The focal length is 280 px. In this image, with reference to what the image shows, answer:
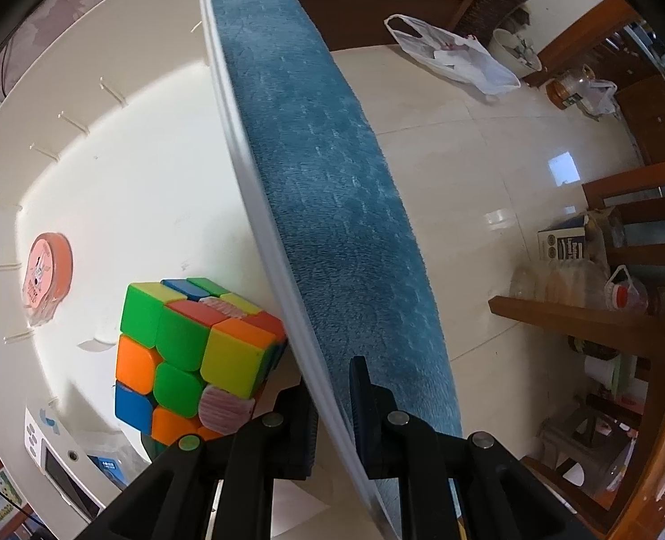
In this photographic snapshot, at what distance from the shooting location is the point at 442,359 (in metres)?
0.138

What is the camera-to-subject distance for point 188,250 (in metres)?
0.129

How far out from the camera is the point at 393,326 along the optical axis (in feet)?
0.437

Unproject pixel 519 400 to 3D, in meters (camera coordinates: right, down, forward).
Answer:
(0.775, 0.518, 0.850)

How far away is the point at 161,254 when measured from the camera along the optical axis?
0.128m

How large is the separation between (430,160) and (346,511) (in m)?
0.945

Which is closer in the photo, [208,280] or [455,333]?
[208,280]

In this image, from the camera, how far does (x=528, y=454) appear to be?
0.862 meters

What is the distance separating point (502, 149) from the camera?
868 mm

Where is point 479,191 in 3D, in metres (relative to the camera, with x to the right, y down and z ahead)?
(0.514, -0.288, 0.851)

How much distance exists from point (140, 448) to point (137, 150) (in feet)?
0.593

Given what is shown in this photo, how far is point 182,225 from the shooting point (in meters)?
0.129

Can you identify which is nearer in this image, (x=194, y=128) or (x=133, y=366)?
(x=133, y=366)

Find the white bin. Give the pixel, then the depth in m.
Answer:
(108, 193), 0.125 m

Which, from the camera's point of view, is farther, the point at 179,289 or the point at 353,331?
the point at 353,331

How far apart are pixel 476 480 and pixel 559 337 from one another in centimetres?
128.0

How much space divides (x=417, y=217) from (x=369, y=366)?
0.772 meters

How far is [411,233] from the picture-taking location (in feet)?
0.464
